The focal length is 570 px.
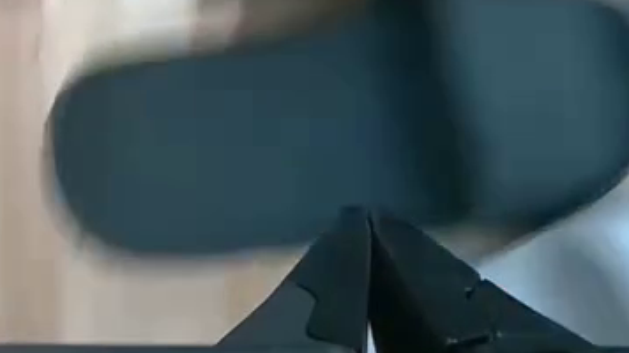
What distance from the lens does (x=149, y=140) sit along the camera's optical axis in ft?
0.591

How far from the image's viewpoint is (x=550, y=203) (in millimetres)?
189

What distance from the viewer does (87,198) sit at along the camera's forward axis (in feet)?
0.565

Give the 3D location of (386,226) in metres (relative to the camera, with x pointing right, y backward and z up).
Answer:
(0.012, -0.095, -0.008)

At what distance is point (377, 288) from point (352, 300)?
19mm

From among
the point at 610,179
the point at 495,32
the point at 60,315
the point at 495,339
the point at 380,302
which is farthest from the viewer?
the point at 60,315

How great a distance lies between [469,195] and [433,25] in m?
0.059

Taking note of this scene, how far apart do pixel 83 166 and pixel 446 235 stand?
11.8 cm

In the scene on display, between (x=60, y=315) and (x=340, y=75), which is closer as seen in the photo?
(x=340, y=75)

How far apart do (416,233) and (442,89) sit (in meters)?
0.116

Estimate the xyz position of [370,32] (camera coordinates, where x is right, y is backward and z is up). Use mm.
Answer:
(20, -205, 52)

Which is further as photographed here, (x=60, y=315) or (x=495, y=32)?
(x=60, y=315)

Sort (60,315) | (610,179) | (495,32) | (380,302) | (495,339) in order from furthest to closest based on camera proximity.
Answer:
1. (60,315)
2. (610,179)
3. (495,32)
4. (380,302)
5. (495,339)

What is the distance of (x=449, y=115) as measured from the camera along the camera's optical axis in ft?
0.643

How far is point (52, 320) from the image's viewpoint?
326 mm

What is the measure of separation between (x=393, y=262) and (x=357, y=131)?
0.388 ft

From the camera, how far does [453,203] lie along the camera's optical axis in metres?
0.192

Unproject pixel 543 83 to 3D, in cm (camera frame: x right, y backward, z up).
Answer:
(7.2, -17.7, 2.9)

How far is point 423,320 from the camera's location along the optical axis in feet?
0.228

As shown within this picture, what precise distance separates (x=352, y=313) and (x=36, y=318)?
0.310 meters

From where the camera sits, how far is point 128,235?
0.571 feet

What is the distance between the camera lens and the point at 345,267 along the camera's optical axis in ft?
0.259

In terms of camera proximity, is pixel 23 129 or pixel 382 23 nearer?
pixel 382 23
